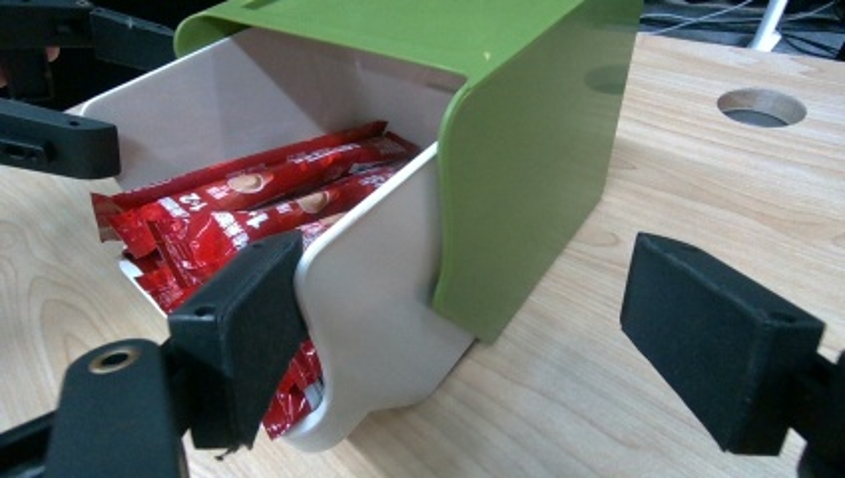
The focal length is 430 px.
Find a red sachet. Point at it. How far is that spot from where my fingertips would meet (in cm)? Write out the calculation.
Where the fingertips would meet: at (456, 263), depth: about 11.2 cm
Red sachet: at (238, 194), depth: about 17.3 cm
Forward = object depth - fingertip depth = 17.3 - 11.2 = 6.1 cm
Right of the fingertips: about -8.2 cm
Down from the fingertips: about -2.4 cm
Straight-line distance = sqrt(forward^2 + right^2 + down^2) = sqrt(6.1^2 + (-8.2)^2 + (-2.4)^2) = 10.5 cm
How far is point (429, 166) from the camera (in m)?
0.11
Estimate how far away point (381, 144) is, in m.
0.22
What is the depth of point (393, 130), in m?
0.23
